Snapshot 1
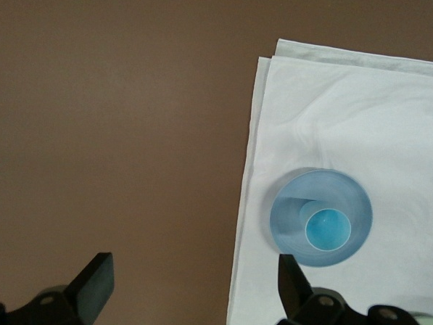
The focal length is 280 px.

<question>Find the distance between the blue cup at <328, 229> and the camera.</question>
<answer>The depth is 523 millimetres.</answer>
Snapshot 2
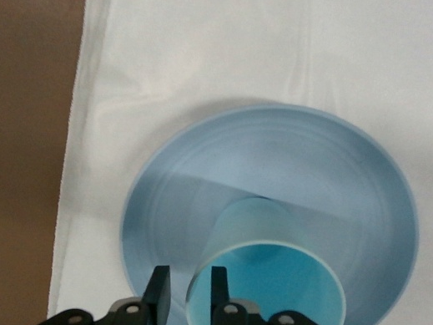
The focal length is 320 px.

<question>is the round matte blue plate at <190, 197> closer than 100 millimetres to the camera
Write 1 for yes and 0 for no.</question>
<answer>0</answer>
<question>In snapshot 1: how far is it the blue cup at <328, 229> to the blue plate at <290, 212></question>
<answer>About 75 millimetres, straight-line.</answer>
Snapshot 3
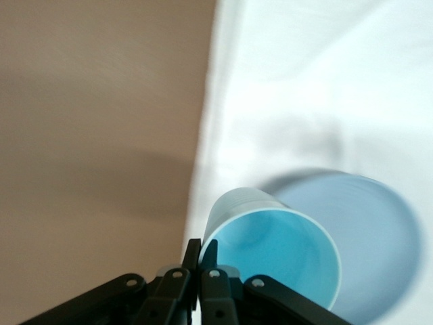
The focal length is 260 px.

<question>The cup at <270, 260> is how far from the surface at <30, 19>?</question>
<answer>300 millimetres or so.</answer>
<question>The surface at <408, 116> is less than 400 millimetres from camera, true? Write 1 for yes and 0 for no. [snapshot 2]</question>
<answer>1</answer>
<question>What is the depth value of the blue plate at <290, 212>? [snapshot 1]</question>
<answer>The camera is 556 millimetres from the blue plate at <290, 212>.</answer>
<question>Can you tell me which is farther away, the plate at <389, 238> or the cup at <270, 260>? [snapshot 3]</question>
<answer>The plate is the farther one.</answer>
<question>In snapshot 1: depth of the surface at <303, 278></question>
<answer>That's 124 millimetres.</answer>
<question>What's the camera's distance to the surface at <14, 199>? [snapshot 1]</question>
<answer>That's 570 millimetres.</answer>
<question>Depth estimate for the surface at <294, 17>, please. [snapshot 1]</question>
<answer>It's about 510 millimetres away.</answer>
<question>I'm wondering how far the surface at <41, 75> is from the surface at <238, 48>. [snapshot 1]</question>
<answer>It comes to 383 millimetres.</answer>
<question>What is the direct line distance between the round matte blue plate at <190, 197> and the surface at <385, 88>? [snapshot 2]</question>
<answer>Roughly 146 millimetres in a straight line.</answer>
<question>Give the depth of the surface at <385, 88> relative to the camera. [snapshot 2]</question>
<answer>The depth is 209 millimetres.</answer>
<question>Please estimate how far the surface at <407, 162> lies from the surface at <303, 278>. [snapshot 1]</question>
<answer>Around 537 millimetres, point to point.</answer>
